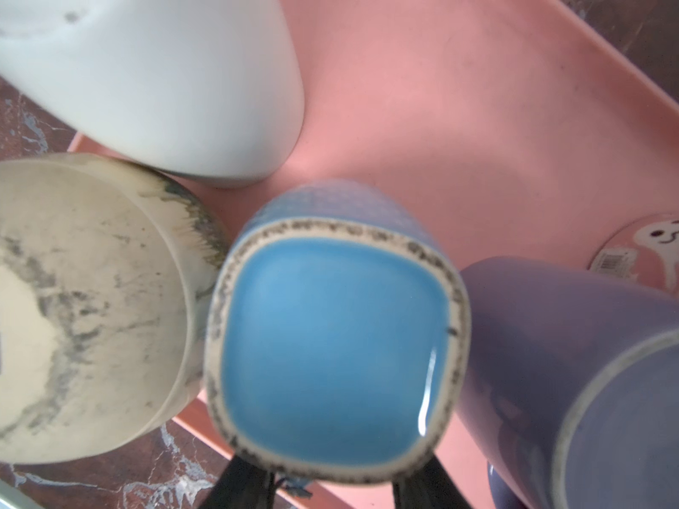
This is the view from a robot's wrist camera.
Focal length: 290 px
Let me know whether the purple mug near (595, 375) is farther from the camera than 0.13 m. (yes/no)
No.
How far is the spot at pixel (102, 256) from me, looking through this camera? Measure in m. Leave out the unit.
0.073
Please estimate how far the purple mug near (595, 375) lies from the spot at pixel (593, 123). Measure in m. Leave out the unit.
0.137
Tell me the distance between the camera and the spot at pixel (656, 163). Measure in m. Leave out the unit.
0.155
